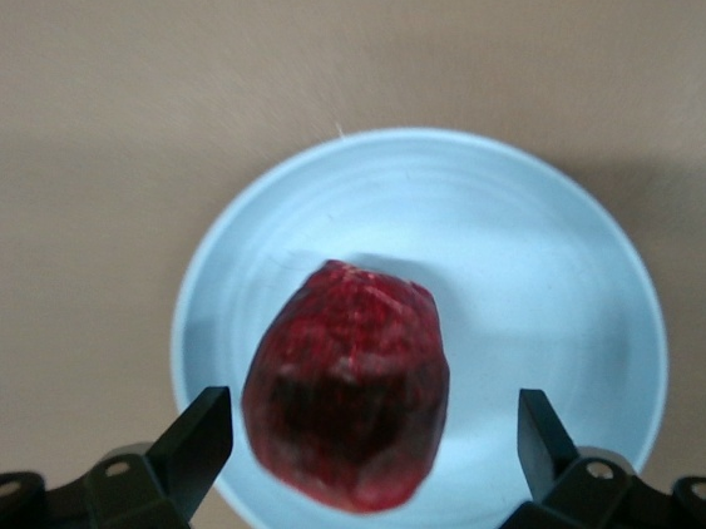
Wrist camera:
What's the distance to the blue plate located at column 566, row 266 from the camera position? 20.0 centimeters or so.
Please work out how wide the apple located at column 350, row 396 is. I'd say 6.3 centimeters.
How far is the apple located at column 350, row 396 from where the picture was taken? The camera is 13.4 centimeters from the apple located at column 350, row 396.
